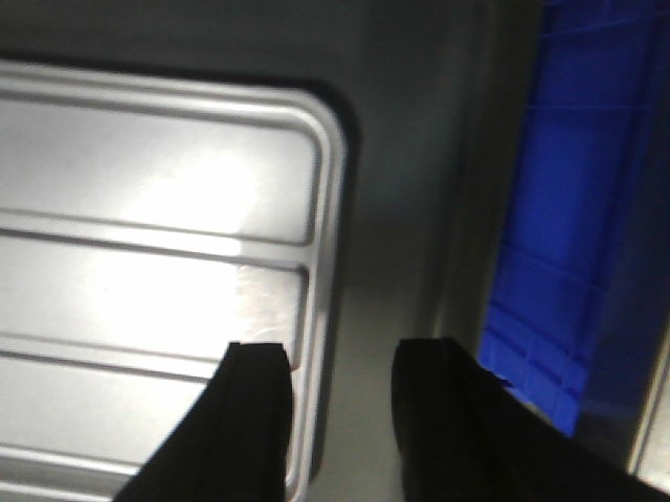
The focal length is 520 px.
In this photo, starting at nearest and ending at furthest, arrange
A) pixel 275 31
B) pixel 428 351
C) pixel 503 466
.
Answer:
pixel 503 466 < pixel 428 351 < pixel 275 31

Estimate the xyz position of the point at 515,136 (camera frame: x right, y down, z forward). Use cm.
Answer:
(5.4, -2.9, 15.6)

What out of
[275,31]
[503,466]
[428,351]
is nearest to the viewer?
[503,466]

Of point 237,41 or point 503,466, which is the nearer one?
point 503,466

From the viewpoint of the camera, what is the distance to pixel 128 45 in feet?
0.512

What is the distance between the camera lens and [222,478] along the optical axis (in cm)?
6.8

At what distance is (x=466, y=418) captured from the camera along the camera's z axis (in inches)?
3.10

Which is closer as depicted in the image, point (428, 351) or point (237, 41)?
point (428, 351)

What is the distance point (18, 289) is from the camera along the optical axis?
174 millimetres

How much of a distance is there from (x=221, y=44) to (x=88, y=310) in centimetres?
9.7

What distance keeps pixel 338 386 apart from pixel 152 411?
0.065m

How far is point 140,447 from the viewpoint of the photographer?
18.1cm

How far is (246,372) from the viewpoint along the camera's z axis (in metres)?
0.092

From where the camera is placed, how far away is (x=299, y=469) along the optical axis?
0.179m

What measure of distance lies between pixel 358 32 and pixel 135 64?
0.068 m

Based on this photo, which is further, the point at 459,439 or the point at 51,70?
the point at 51,70

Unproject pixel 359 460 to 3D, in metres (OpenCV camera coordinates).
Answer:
(0.009, 0.081, 0.184)

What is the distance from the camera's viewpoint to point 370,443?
183mm

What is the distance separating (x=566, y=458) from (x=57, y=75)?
16.6 centimetres

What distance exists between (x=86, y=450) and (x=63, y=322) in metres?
0.048

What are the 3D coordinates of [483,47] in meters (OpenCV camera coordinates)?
(0.043, -0.054, 0.151)

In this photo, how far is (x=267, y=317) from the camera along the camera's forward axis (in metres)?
0.169
